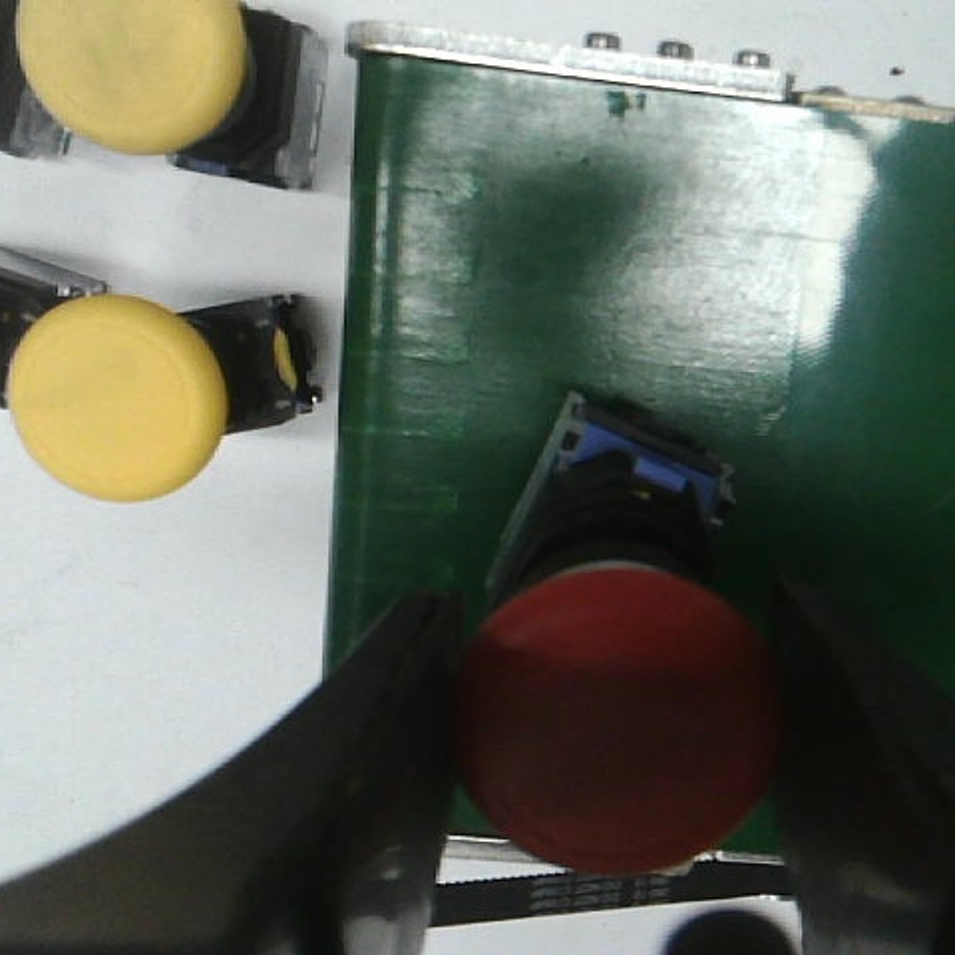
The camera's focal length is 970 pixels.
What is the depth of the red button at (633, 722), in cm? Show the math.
Physical span ~ 3.8 cm
Opposite edges: (458, 722), (778, 722)
Apparent span = 778 - 458 = 320 px
Depth = focal length * physical span / apparent span = 970 * 3.8 / 320 = 11.5 cm
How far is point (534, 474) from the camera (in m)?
0.178
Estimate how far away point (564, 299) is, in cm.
18.1
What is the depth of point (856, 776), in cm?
9.3
